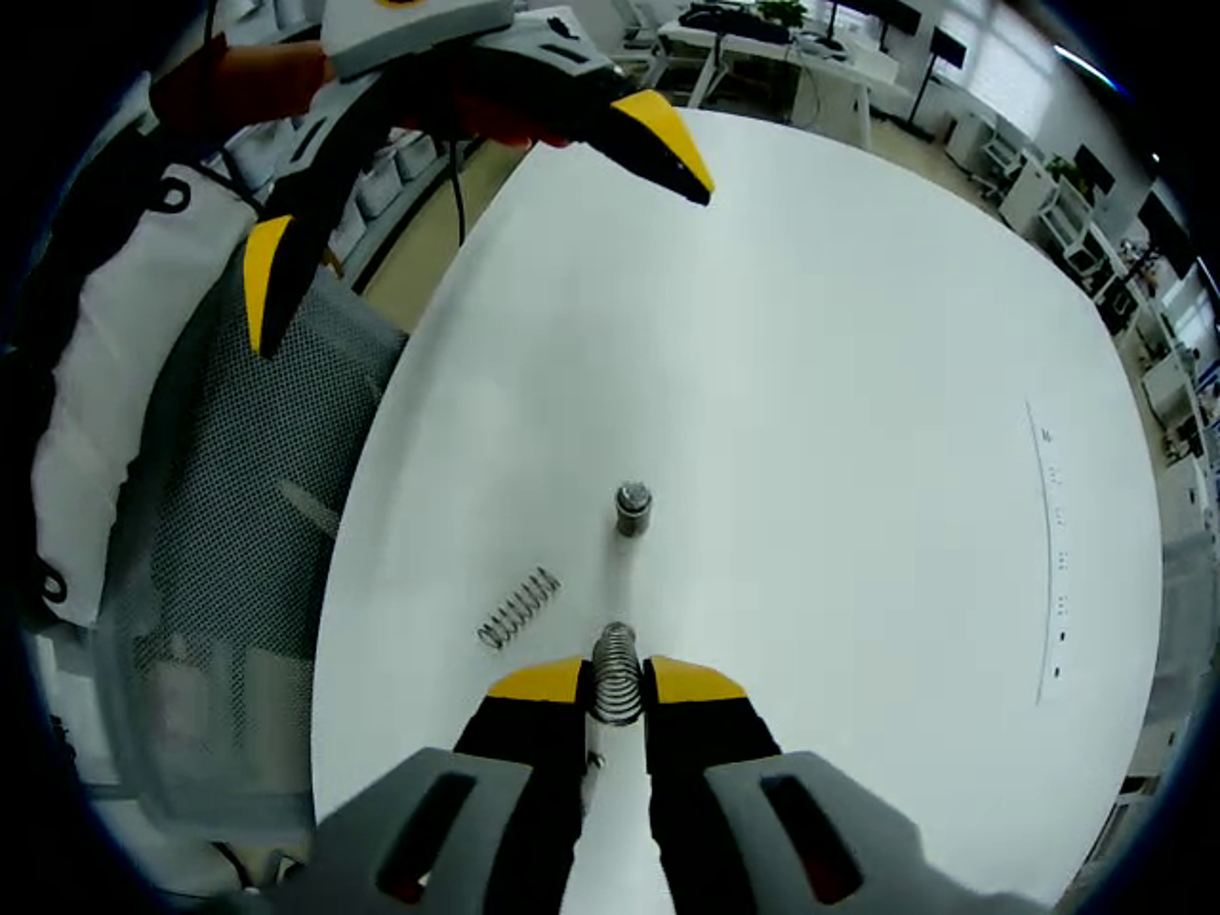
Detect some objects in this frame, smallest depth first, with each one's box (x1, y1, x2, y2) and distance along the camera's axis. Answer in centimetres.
1. metal cylinder: [614, 482, 654, 538]; 16.4 cm
2. white desk: [313, 112, 1161, 913]; 23.2 cm

